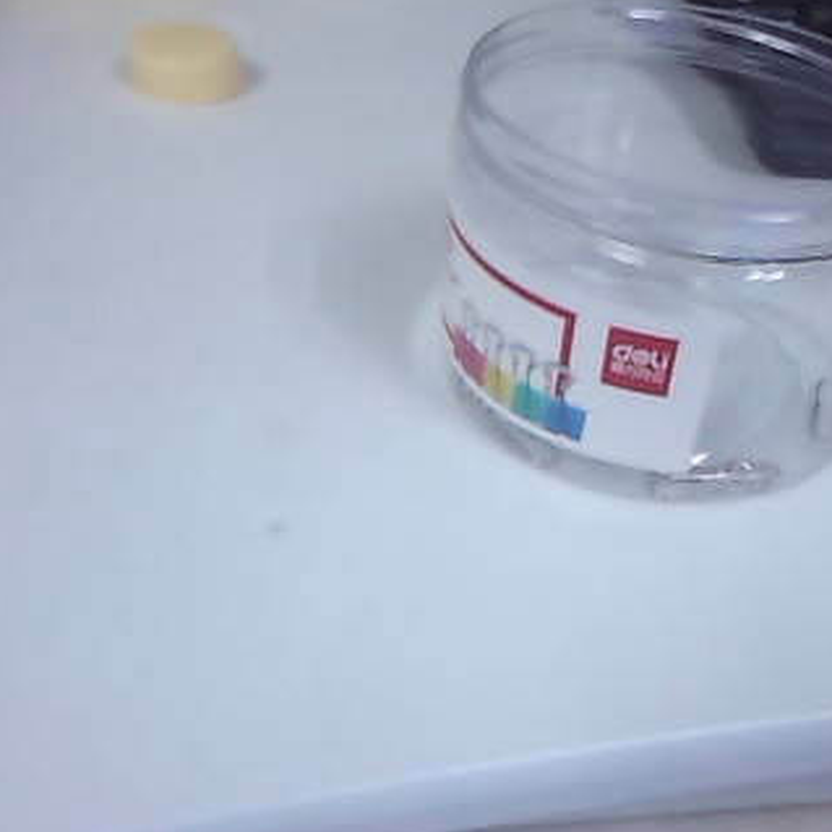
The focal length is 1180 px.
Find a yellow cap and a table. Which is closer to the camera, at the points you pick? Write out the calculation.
Yellow cap: pixel (183, 61), depth ~ 35.5 cm
Table: pixel (89, 538), depth ~ 22.1 cm
Compare the depths: 22.1 < 35.5
Closer to the camera: table
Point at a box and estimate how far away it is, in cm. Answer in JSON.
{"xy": [687, 249], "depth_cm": 21.2}
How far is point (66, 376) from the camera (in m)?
0.255
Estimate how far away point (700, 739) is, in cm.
20.4
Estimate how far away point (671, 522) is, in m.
0.242
